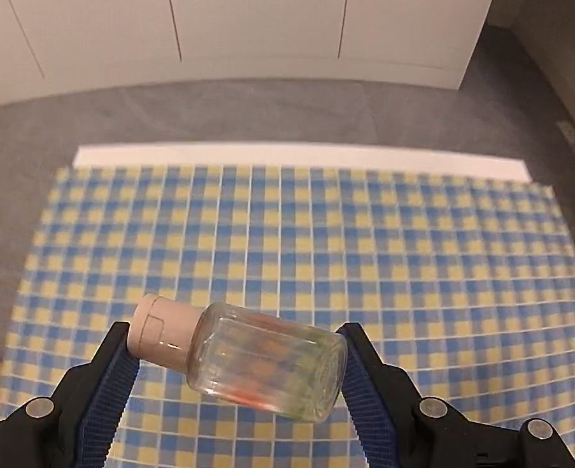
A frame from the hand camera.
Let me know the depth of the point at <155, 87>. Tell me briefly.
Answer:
About 111.4cm.
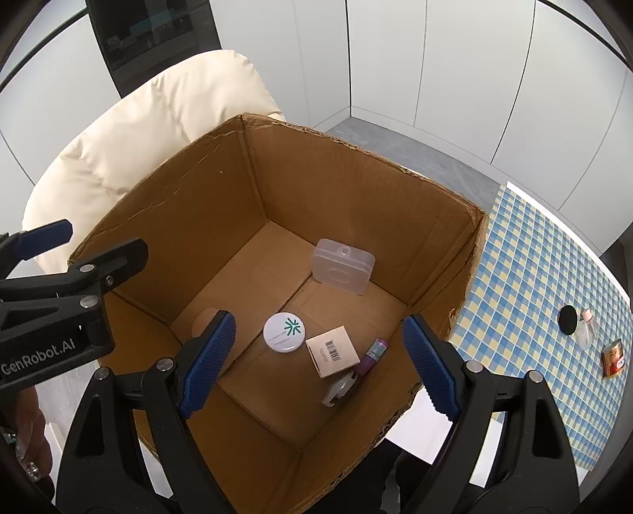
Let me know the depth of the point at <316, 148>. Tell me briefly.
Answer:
About 23.1cm.
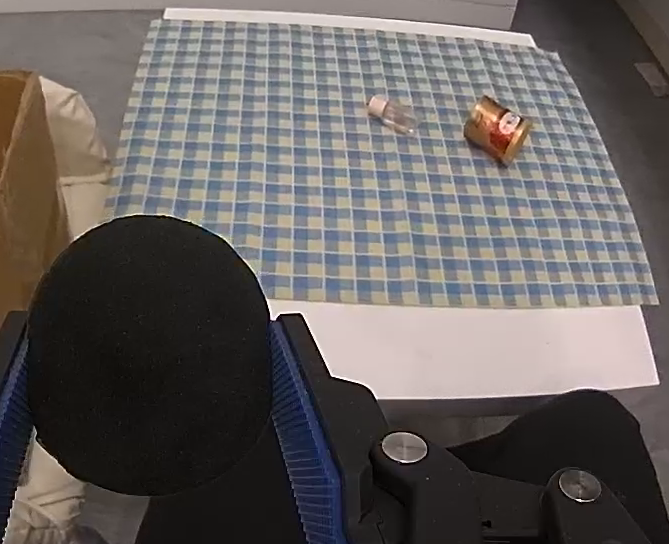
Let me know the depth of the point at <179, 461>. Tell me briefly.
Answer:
About 10.6cm.
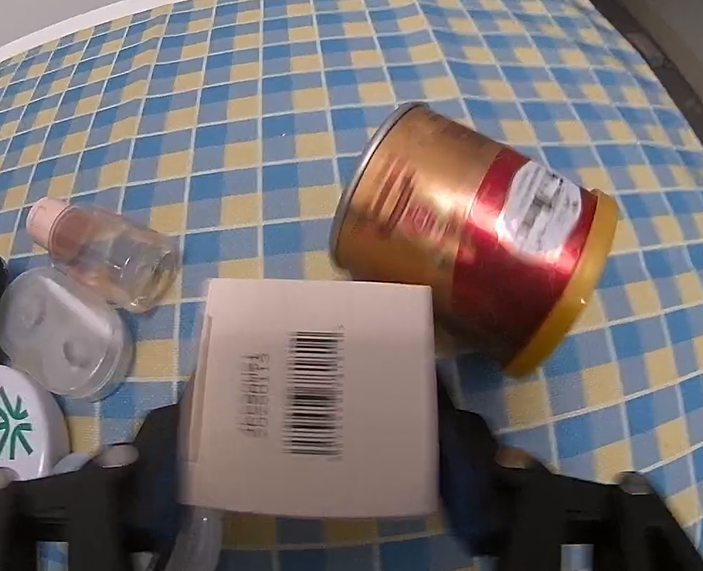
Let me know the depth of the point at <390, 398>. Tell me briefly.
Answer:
About 8.5cm.
